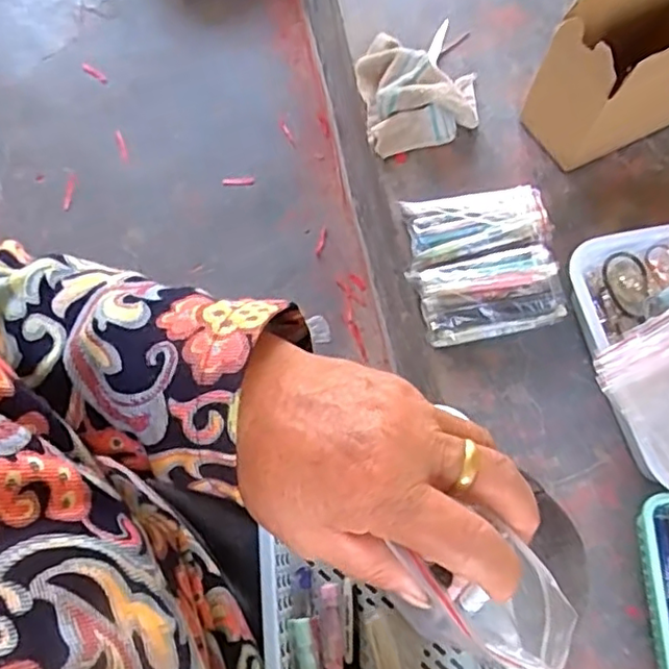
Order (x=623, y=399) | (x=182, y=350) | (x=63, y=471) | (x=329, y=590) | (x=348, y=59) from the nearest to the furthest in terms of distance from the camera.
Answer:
(x=63, y=471)
(x=182, y=350)
(x=329, y=590)
(x=623, y=399)
(x=348, y=59)

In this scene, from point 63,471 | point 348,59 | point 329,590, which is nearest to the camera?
point 63,471

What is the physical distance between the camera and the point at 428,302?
0.72 m

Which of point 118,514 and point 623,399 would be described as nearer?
point 118,514

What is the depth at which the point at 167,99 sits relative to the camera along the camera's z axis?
107.7 centimetres

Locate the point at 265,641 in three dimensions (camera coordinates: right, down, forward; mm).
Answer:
(-37, 162, 335)

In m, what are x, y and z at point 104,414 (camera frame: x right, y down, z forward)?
(-0.095, 0.033, 0.261)

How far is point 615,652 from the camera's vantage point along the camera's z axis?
0.62 metres

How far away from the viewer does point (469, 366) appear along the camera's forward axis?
72.9cm

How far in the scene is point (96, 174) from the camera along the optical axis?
3.342ft

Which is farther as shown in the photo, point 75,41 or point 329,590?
point 75,41

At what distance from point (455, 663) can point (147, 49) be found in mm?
1068

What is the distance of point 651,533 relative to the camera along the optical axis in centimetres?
62.7

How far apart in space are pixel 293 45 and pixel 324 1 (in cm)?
12.9

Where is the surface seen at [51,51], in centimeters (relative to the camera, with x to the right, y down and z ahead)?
(-49.6, -49.6, 110.9)

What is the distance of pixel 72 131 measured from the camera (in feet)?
3.40

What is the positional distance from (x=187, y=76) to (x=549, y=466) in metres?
0.86

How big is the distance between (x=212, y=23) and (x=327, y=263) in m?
0.52

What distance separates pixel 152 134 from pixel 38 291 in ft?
2.80

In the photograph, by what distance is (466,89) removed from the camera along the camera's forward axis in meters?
0.86

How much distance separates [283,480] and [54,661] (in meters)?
0.09

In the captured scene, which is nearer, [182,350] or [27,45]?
[182,350]

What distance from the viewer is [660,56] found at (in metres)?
0.69
